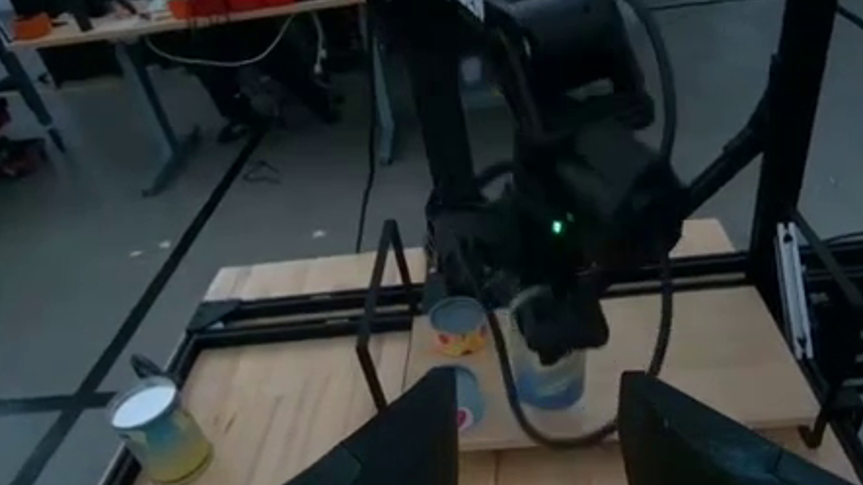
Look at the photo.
What's the end-to-end length of the can at pixel (152, 423)? Tell me briefly.

It's 11.3 centimeters long.

